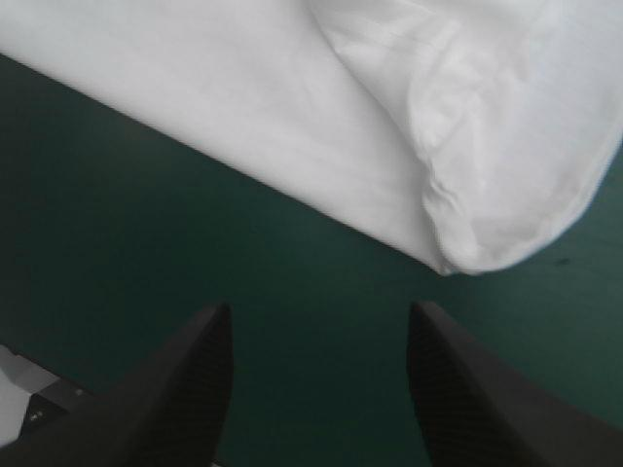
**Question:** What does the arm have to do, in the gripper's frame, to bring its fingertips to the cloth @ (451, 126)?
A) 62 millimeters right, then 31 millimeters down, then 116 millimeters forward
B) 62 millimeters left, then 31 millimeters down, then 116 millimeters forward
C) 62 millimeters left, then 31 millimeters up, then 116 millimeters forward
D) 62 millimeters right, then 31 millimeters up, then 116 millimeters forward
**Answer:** D) 62 millimeters right, then 31 millimeters up, then 116 millimeters forward

